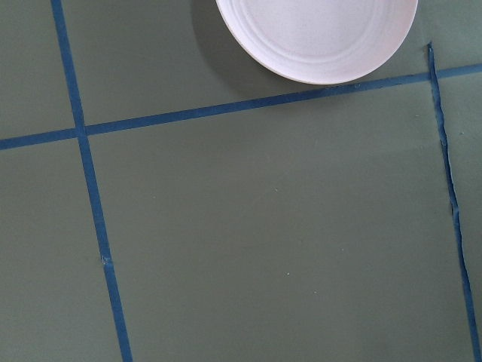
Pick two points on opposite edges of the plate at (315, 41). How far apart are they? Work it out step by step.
Actual size ~ 17.9 cm
Opposite edges: (239, 42), (401, 42)
Size in pixels = 401 - 239 = 162 px
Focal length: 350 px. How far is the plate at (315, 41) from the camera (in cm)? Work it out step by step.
Depth = focal length * actual size / size in pixels = 350 * 17.9 / 162 = 38.7 cm
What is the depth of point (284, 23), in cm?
38.2
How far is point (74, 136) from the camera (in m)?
0.360
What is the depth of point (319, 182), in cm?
40.1
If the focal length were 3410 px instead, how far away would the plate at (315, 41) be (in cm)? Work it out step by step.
Depth = focal length * actual size / size in pixels = 3410 * 17.9 / 162 = 376.8 cm
